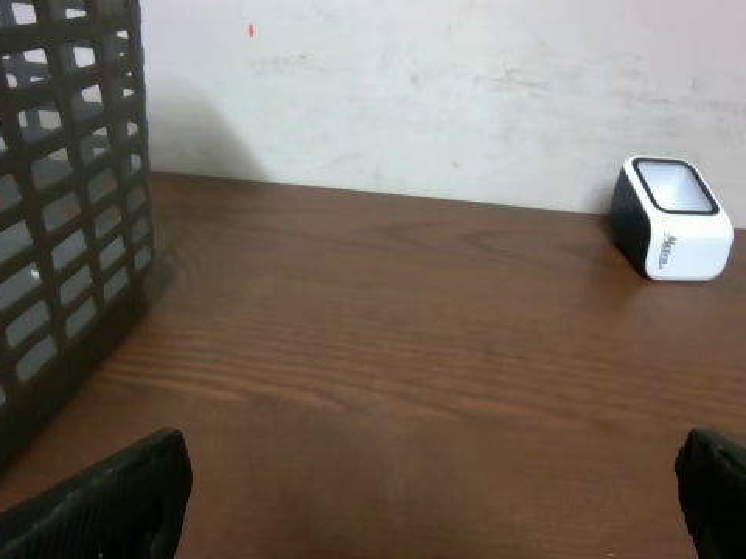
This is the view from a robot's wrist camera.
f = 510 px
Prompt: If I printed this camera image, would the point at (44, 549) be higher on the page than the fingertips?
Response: no

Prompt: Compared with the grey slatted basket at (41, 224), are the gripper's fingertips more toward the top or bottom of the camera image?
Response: bottom

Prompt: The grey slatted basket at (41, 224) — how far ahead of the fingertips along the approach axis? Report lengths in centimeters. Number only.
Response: 15.8

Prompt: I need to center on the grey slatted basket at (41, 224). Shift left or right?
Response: left

